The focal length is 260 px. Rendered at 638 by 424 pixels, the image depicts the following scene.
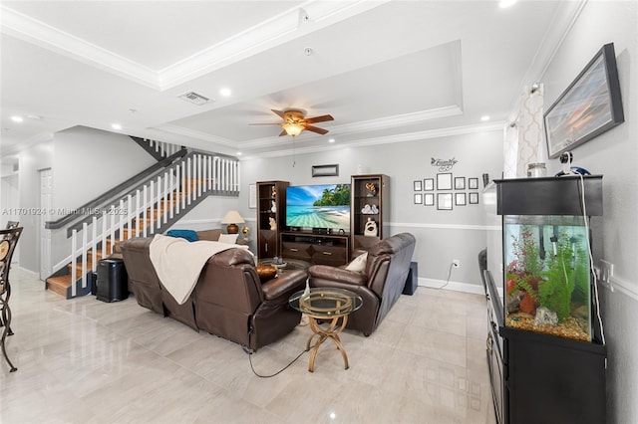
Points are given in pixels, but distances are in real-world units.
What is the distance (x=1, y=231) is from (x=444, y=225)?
519cm

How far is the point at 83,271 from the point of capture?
4035 millimetres

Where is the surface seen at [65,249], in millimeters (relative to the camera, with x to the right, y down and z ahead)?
(-4451, 656, 4629)

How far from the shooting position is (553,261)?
1223 millimetres

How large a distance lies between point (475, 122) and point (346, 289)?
10.6ft

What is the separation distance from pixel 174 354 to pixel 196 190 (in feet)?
14.0

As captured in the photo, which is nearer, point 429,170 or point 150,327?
point 150,327

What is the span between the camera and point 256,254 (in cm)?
631

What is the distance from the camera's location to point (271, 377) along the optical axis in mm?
2088

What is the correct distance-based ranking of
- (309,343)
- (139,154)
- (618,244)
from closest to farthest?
(618,244) → (309,343) → (139,154)

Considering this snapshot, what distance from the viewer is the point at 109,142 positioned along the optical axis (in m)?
5.27

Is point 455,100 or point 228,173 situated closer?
point 455,100

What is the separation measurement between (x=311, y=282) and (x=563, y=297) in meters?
2.11

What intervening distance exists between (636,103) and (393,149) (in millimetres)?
3790

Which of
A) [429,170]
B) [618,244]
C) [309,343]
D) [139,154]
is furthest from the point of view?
[139,154]

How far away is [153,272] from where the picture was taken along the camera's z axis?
2.99 metres

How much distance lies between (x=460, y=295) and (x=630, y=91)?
3.55 m

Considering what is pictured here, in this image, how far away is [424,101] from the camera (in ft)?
11.4

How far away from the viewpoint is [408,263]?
359cm

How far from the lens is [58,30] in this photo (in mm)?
2080

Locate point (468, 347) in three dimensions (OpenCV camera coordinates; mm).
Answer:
(1438, 1313, 2545)

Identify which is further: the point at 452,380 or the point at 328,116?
the point at 328,116

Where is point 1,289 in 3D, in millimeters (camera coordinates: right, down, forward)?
(-2766, 673, 2299)
